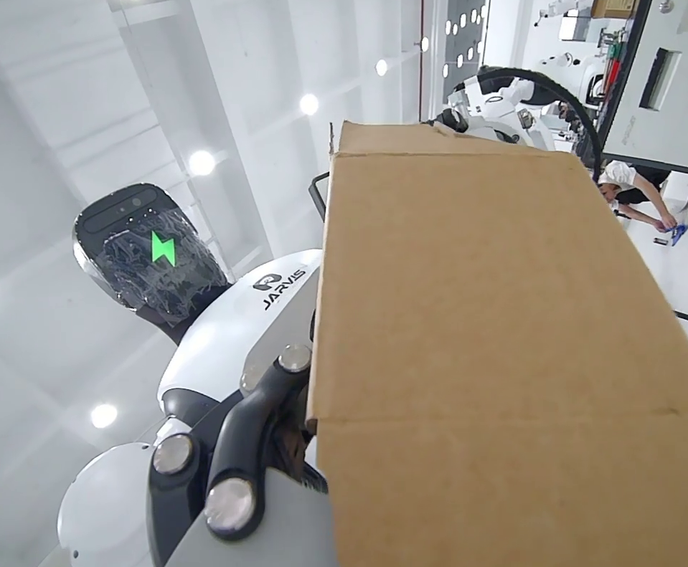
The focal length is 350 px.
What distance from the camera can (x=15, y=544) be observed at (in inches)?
137.61

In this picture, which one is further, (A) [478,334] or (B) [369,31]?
(B) [369,31]

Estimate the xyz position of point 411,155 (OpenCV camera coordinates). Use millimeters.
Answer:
(20, -40, 107)

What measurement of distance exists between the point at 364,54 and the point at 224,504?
6.17m

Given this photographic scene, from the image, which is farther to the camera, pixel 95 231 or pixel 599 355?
pixel 95 231

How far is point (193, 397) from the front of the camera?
1.223 ft

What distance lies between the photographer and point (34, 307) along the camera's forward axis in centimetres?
327.9

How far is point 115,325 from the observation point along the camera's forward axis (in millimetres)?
3912

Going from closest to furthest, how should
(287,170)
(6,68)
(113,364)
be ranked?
1. (6,68)
2. (113,364)
3. (287,170)

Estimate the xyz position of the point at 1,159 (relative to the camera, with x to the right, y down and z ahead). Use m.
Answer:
(-2.812, -1.012, 2.817)

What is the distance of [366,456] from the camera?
0.200 feet

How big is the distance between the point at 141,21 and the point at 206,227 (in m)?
2.13

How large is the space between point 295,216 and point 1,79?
10.244 feet

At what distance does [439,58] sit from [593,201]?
292.07 inches

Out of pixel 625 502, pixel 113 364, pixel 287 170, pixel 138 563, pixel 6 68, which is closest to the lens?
pixel 625 502

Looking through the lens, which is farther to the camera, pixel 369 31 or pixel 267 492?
pixel 369 31

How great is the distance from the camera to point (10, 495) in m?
3.41

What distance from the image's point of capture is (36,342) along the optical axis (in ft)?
11.02

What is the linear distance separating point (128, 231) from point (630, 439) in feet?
1.88

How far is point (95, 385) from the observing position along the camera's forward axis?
390.0 cm

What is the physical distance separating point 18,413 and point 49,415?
28.1 cm

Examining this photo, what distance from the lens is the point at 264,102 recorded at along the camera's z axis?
4.22 meters

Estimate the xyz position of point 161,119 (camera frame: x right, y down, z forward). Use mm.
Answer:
(-1942, -1723, 3669)
